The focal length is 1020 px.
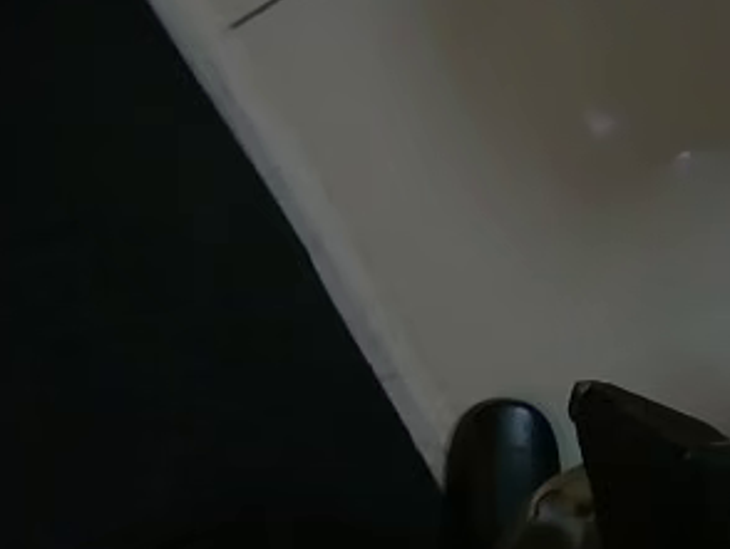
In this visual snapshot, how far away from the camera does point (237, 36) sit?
0.667m

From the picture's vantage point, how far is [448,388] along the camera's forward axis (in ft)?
2.236

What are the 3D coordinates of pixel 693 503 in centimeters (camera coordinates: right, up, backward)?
(2.7, -1.9, -8.7)

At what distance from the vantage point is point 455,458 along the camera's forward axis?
64.4cm

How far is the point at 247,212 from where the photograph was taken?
626mm

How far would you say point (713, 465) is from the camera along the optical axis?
0.287 feet

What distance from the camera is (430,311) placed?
682 millimetres

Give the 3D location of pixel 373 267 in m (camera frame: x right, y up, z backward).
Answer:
(0.004, 0.005, -0.677)

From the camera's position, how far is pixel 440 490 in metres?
0.578

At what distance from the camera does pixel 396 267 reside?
2.228 feet

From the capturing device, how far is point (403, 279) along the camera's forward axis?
0.680 meters

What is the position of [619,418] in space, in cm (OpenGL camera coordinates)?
(2.5, -1.4, -10.4)
